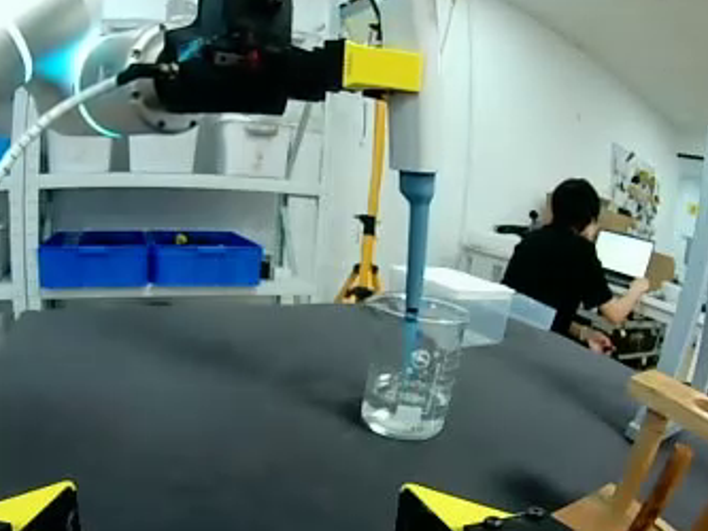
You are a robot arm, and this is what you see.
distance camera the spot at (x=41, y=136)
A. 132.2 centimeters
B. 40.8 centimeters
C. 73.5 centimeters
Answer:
A
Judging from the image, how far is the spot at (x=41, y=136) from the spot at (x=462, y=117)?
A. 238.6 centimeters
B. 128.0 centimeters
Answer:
A
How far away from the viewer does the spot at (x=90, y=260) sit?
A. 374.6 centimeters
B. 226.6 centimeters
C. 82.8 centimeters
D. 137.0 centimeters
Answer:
D
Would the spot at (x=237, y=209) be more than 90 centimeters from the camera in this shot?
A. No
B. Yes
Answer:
B
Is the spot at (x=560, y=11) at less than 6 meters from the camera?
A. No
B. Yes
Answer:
B
